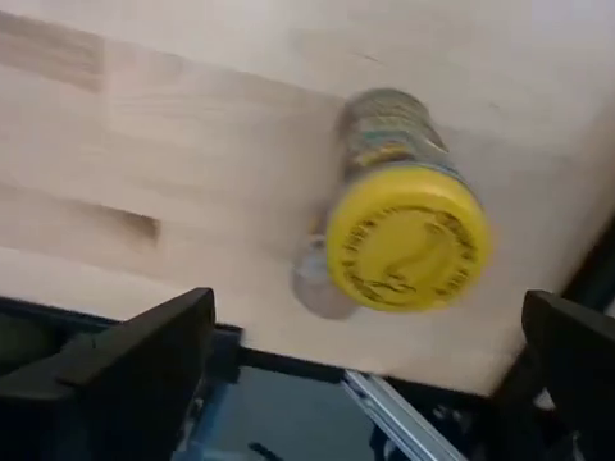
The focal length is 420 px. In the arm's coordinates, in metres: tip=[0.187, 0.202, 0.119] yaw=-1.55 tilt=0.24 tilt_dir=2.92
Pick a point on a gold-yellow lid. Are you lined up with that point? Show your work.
Gold-yellow lid: pixel (401, 243)
Spot straight below the gripper: (367, 264)
Error right in the image ≈ 0.009 m
Error up in the image ≈ 0.007 m
Image right, in the arm's axes = (cos(yaw), sin(yaw)) = (cos(-1.55), sin(-1.55)) = (0.021, -1.000)
Image up, in the arm's axes = (-sin(yaw), cos(yaw)) = (1.000, 0.021)
Move = error right × image right + error up × image up = 0.009 × (0.021, -1.000) + 0.007 × (1.000, 0.021) = (0.007, -0.009) m
Target = tip + move = (0.187, 0.202) + (0.007, -0.009) = (0.194, 0.193) m
Length of the move = √(0.007² + (-0.009)²) = 0.011 m
Lined up (within 0.02 m)? 0.011 < 0.02, so yes
